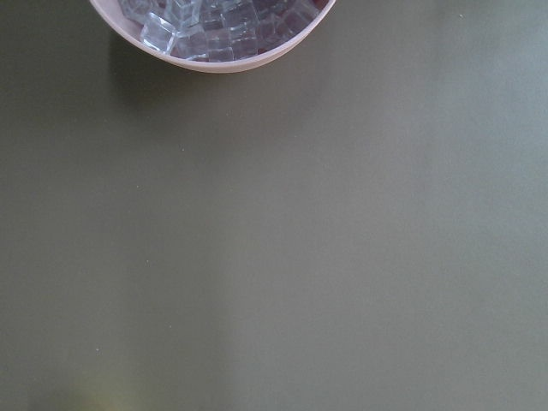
[request] The spot at pixel (421, 240) — depth in inches? Number only.
[reply] 14.5
[request] Say whether the spot at pixel (75, 297) is located less than 7 inches from the camera that shot this.
[reply] no
[request] Let me check the distance from the spot at pixel (346, 53) to the spot at pixel (439, 56). Report lengths in inches. Number only.
[reply] 3.4
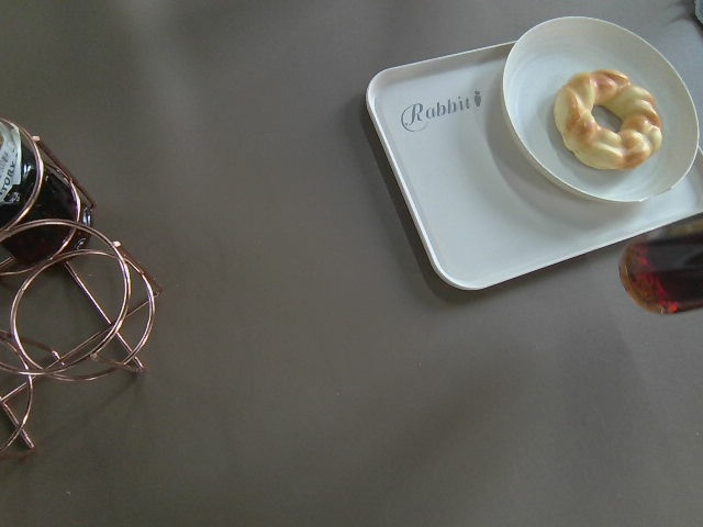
[request] The spot at pixel (390, 99) — depth in inches? Number only.
[reply] 18.7
[request] Say whether the spot at pixel (499, 449) is located less than 6 inches from the camera that shot this.
[reply] no
[request] Let me check the distance from the spot at pixel (670, 54) to the spot at pixel (577, 189). Report lengths in inches. Number only.
[reply] 9.5
